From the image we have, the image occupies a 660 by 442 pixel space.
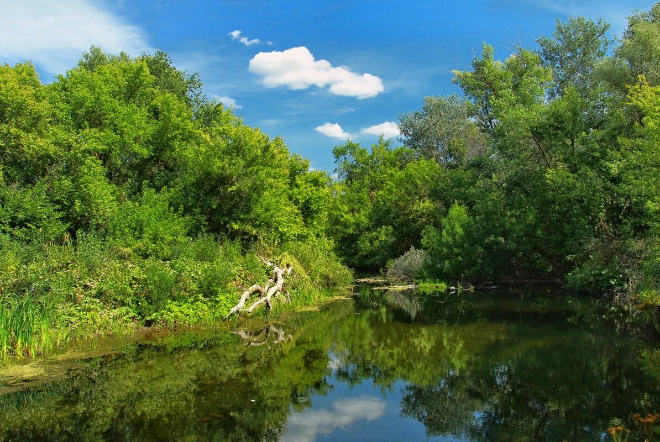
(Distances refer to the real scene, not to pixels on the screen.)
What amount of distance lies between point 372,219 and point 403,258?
9669 mm

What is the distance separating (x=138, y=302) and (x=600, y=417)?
1221 cm

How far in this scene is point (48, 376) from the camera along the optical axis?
9.18 metres

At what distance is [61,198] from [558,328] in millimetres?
18051

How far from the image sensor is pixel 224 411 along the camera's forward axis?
7.53m

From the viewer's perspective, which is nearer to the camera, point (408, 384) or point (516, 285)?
point (408, 384)

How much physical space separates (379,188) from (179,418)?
39.2 metres

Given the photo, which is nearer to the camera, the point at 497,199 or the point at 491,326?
the point at 491,326

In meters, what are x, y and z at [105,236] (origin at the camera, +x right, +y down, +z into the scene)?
(-8.35, 0.59, 16.44)

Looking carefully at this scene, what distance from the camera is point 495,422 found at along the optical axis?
7.12 metres

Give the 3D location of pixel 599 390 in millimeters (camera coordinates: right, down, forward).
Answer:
(5118, 3228, 8406)

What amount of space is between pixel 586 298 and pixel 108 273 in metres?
20.9

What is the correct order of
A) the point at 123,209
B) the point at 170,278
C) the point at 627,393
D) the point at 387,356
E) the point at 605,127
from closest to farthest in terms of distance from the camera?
the point at 627,393, the point at 387,356, the point at 170,278, the point at 123,209, the point at 605,127

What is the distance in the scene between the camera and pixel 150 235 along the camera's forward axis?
16.7m

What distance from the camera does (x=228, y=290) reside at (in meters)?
15.9

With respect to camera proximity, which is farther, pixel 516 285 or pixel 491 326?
pixel 516 285

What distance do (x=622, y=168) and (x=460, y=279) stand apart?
12022 mm

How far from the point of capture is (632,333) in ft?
43.1

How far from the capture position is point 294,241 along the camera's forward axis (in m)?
23.8

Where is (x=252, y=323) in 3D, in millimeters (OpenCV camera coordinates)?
(-2730, 3631, 15672)

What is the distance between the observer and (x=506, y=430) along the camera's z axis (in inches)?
269

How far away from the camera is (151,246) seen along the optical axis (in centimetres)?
1642

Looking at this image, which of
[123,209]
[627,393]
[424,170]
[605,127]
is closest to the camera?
[627,393]
